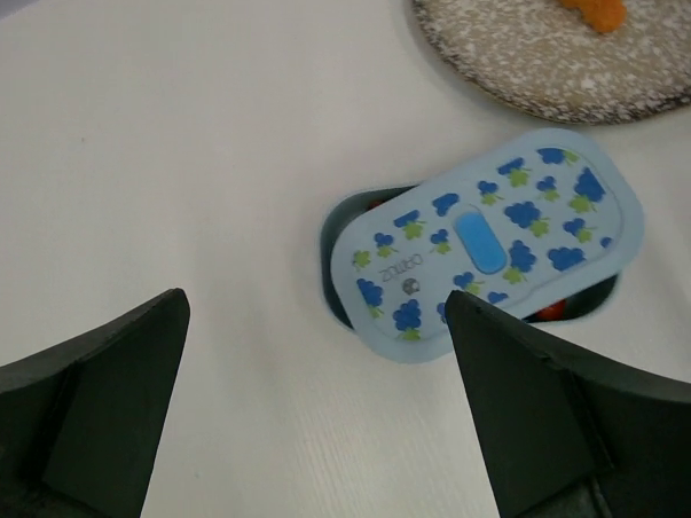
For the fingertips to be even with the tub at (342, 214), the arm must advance 141 millimeters.
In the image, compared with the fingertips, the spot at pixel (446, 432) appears lower.
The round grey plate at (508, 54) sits 294 millimeters from the gripper's fingertips.
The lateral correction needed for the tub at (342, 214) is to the right.
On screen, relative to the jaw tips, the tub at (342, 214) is higher.
